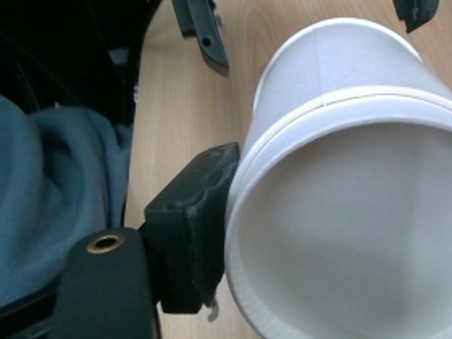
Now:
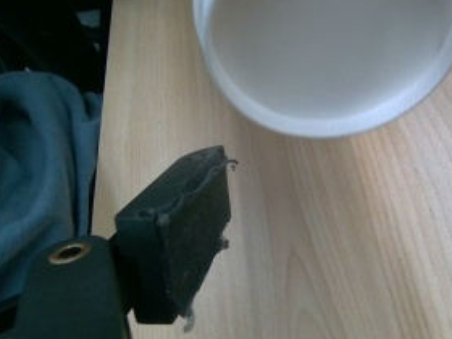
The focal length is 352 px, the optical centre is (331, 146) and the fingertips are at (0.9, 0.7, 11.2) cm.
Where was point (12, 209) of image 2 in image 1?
[54, 232]
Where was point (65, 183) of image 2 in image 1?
[101, 207]
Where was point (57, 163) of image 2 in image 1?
[94, 190]
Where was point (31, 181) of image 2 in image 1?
[70, 207]
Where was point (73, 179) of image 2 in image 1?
[107, 205]
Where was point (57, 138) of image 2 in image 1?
[94, 166]
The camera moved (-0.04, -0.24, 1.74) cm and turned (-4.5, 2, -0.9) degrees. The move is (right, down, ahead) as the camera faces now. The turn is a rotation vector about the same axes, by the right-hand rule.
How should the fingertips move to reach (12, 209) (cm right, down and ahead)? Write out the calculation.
In image 1: (54, 232)
Lens distortion: small
Corrected for the turn = (54, 232) rotated by (4.5, -2, 0.9) degrees = (37, 201)
Parallax in x = 37 − 12 = 25 px
Pixels from centre = 37 − 331 = -294 px
Depth = (focal length × move right − pixels from centre × move ahead) / parallax = (352 × (-0.04) − (-294) × 1.74) / 25 = (-14.08 − (-511.56)) / 25 = 497.48 / 25 = 19.9 cm
Right of the camera ≈ -18.2 cm
Down from the camera ≈ 3.6 cm
From the fingertips = (right, down, depth) − fingertips = (-18.2, 3.6, 19.9) − (0.9, 0.7, 11.2) = (-19.1, 2.9, 8.7) cm
Between the fingers? no
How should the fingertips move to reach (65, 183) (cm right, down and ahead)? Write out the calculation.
In image 1: (101, 207)
Lens distortion: small
Corrected for the turn = (101, 207) rotated by (4.5, -2, 0.9) degrees = (85, 176)
Parallax in x = 85 − 65 = 20 px
Pixels from centre = 85 − 331 = -246 px
Depth = (focal length × move right − pixels from centre × move ahead) / parallax = (352 × (-0.04) − (-246) × 1.74) / 20 = (-14.08 − (-428.04)) / 20 = 413.96 / 20 = 20.7 cm
Right of the camera ≈ -15.8 cm
Down from the camera ≈ 2.2 cm
From the fingertips = (right, down, depth) − fingertips = (-15.8, 2.2, 20.7) − (0.9, 0.7, 11.2) = (-16.7, 1.5, 9.5) cm
Between the fingers? no
